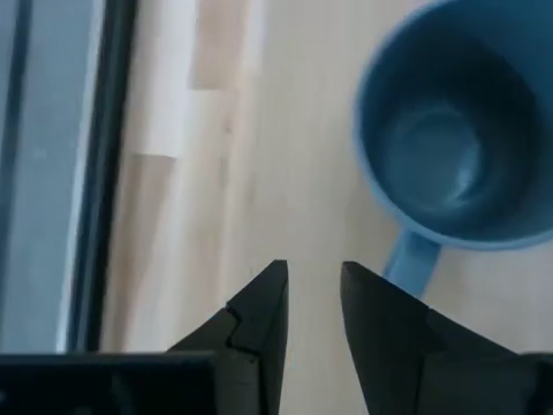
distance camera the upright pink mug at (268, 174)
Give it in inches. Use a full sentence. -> I can't answer that: there isn't an upright pink mug in the photo.
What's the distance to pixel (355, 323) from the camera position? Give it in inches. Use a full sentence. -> The range from the camera to pixel (355, 323) is 3.5 inches.
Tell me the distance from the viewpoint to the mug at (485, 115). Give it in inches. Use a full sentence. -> Seen from the camera, the mug at (485, 115) lies at a depth of 7.4 inches.
